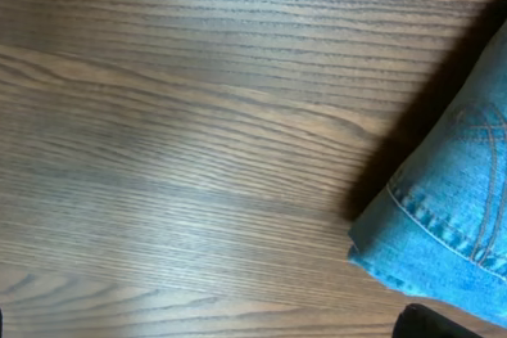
With the gripper as reference, the jeans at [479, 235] sit to the right.
Along where the gripper points, the separation between its tips and the jeans is 12.5 cm.
